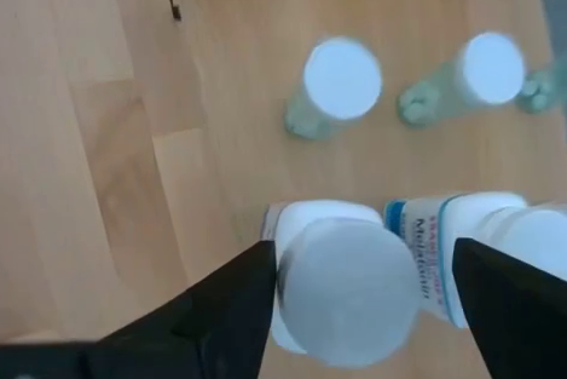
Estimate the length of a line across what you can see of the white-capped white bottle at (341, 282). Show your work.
Real size: about 3.3 cm
Edge pixels: (279, 289), (414, 276)
Apparent size = sqrt((414 - 279)^2 + (289 - 276)^2) = 136 px
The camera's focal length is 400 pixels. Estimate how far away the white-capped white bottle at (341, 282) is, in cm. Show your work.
Depth = focal length * real size / apparent size = 400 * 3.3 / 136 = 9.7 cm
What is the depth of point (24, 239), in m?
0.283
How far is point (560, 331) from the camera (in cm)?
6.5
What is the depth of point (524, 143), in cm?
21.8
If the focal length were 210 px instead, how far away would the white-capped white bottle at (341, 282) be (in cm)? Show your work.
Depth = focal length * real size / apparent size = 210 * 3.3 / 136 = 5.1 cm
